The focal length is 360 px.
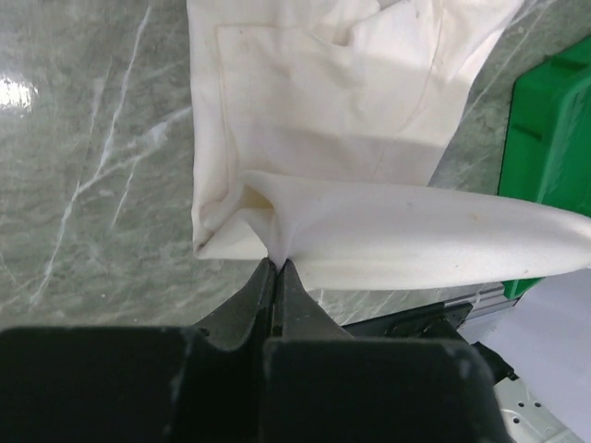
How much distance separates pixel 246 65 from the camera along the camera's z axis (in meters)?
0.240

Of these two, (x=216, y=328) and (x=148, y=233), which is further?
(x=148, y=233)

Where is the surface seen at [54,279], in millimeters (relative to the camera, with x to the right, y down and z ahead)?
(-181, 42, 271)

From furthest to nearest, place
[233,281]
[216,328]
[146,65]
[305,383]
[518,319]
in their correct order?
1. [518,319]
2. [233,281]
3. [146,65]
4. [216,328]
5. [305,383]

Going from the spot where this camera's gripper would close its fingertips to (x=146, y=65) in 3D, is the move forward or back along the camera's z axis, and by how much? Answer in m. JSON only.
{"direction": "forward", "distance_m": 0.066}

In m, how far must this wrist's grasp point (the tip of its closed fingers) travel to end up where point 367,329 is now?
0.432

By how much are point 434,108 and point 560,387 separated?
0.703 metres

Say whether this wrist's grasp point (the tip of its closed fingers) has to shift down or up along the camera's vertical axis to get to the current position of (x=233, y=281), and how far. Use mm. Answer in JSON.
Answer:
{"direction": "down", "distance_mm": 40}

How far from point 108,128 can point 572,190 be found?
0.657 metres

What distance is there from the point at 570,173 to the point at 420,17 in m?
0.426

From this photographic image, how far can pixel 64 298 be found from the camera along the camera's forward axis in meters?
0.284

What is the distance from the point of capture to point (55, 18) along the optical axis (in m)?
0.185

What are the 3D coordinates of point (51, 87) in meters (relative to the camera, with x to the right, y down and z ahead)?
(-0.137, -0.077, 0.201)

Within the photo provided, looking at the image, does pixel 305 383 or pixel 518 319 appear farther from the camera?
pixel 518 319

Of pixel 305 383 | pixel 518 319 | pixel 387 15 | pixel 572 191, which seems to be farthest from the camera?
pixel 518 319

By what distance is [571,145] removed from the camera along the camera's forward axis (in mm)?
487

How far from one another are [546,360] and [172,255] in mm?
789

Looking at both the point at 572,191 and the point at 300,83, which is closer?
the point at 300,83

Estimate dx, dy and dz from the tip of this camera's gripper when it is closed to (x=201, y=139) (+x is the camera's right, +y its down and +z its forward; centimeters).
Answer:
(-5.9, -7.7, 10.4)

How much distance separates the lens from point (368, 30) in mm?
252

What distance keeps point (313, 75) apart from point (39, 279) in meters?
0.253

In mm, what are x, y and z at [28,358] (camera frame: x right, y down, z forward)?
(-24, 12, 32)

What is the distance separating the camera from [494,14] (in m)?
0.263

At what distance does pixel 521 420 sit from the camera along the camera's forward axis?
45.1cm

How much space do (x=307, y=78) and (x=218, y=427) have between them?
0.253 meters

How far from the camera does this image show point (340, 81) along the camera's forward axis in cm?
27.5

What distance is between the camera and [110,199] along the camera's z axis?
0.254 metres
